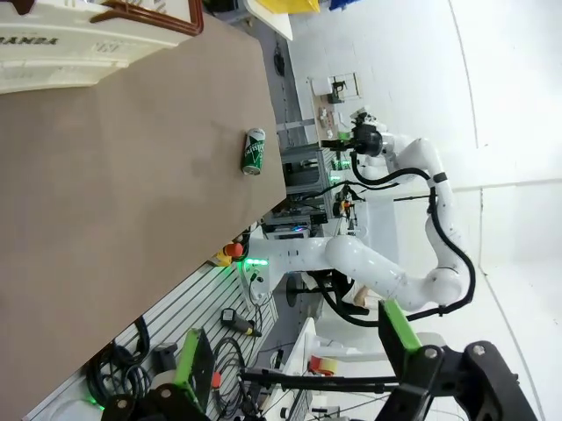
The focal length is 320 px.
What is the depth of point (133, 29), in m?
0.237
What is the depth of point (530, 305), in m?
3.168
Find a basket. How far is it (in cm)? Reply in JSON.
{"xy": [88, 35], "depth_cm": 21.1}
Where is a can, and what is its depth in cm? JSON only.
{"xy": [254, 151], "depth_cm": 79.2}
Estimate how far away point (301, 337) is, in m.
1.336
